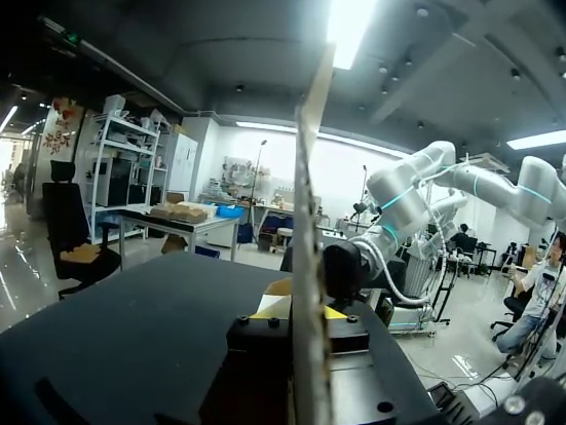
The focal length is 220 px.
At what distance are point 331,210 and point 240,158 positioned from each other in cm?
239.2

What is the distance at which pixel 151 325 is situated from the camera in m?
0.30

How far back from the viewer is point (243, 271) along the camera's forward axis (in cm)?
68.3

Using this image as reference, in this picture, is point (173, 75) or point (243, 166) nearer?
point (173, 75)

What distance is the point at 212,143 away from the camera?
4602 millimetres

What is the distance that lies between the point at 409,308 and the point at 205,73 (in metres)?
4.96

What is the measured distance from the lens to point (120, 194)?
2356mm

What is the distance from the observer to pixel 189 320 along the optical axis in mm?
359

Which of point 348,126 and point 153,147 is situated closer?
point 153,147

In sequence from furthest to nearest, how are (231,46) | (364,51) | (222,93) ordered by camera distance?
1. (222,93)
2. (231,46)
3. (364,51)

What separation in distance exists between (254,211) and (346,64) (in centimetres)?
341.4

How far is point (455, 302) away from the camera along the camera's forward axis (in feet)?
7.06

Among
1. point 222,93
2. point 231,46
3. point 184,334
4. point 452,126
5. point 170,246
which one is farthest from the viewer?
point 222,93

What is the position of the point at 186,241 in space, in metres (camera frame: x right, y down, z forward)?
(-0.986, 0.288, 2.032)

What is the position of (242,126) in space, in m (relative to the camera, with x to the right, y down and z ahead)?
(-0.981, -2.065, 4.858)

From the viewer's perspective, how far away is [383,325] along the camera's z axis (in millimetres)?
423

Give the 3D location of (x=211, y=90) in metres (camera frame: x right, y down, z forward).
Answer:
(-1.703, -2.829, 4.250)

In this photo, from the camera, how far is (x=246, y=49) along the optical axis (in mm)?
2749

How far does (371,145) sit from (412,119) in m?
1.16

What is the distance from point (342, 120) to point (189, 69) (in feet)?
10.89

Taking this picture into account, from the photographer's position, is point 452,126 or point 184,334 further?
point 452,126

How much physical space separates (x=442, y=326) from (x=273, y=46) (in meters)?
4.34

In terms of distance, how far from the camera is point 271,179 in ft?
15.80
